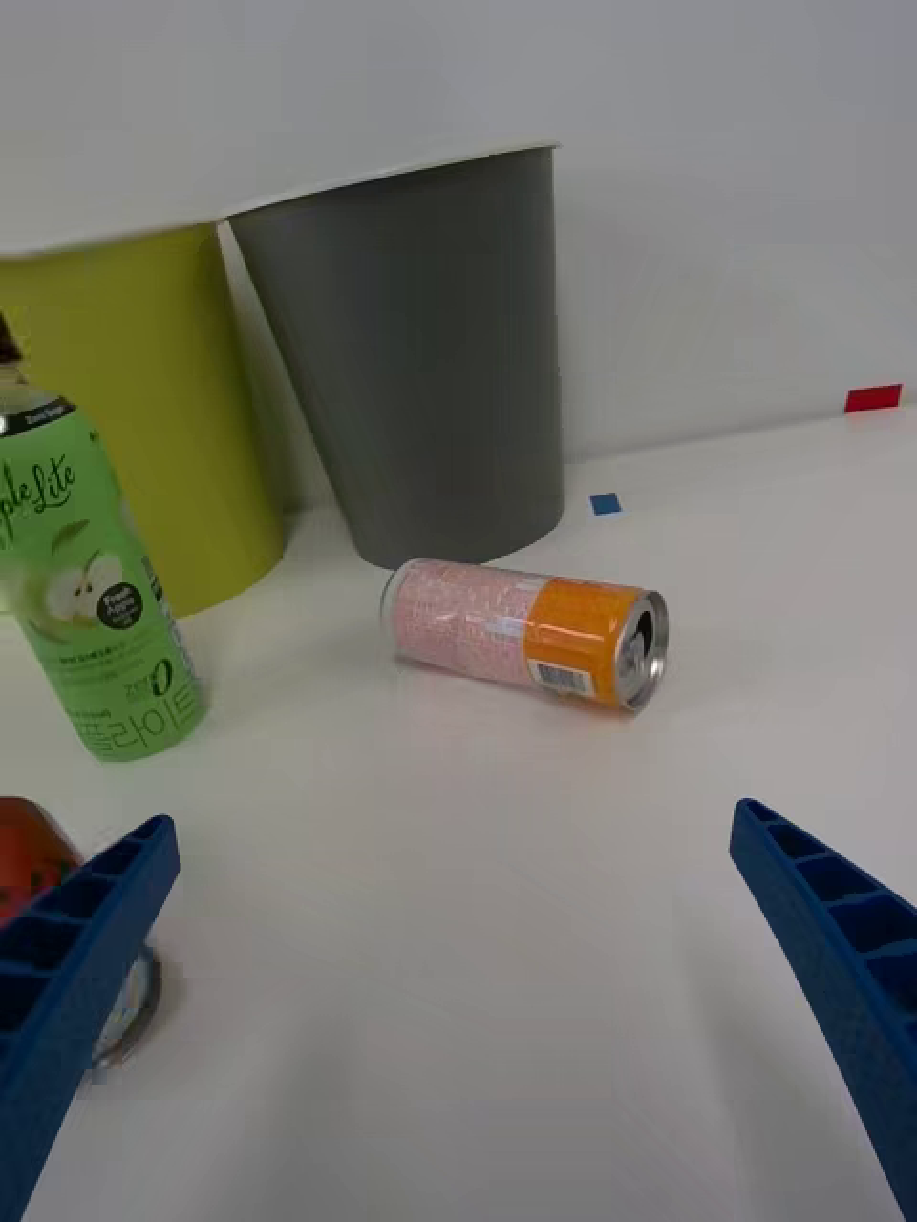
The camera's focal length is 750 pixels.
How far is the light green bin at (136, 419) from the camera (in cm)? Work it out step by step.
True size ≈ 22.6 cm
Opposite edges: (103, 246), (190, 614)
Size in the image = sqrt((190 - 103)^2 + (614 - 246)^2) = 378 px
Distance from the camera = focal length * true size / size in the image = 750 * 22.6 / 378 = 44.8 cm
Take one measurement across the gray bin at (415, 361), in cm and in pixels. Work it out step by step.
True size ≈ 16.5 cm
Opposite edges: (298, 400), (556, 343)
Size in the image = sqrt((556 - 298)^2 + (400 - 343)^2) = 264 px
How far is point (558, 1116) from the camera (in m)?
0.195
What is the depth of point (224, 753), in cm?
36.2
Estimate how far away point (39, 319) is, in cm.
39.0
